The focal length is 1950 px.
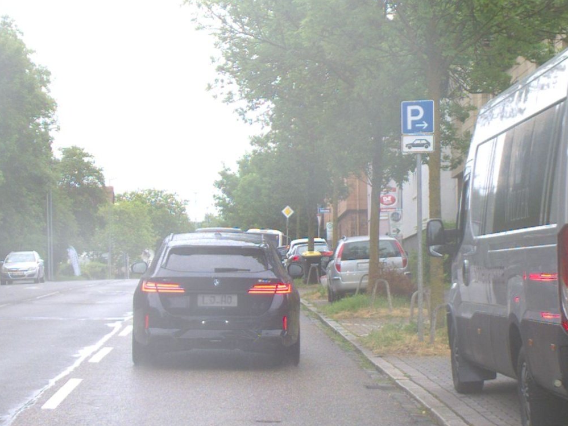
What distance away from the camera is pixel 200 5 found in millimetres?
35656

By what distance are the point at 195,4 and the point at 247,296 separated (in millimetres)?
15345

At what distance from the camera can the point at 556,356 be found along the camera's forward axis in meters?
12.0

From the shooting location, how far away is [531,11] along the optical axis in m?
27.4

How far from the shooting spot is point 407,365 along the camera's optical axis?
22.1 meters

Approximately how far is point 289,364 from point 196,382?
1.29 meters

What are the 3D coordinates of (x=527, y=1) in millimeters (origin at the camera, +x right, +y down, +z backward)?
(3069, -2642, -24683)

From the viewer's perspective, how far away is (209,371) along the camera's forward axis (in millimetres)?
20847

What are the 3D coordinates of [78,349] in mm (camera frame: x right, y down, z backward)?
(-2626, 1732, -24825)

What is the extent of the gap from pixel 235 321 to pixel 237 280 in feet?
1.49

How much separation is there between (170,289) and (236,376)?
1169 mm

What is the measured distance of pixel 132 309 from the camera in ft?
68.2

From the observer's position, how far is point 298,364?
68.9 feet

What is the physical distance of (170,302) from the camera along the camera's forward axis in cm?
2091

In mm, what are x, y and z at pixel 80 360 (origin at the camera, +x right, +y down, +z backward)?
(-2336, 1686, -22302)

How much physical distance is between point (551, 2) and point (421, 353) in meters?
4.80

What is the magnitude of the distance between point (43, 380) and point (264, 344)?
2.54 m

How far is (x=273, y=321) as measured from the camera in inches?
820
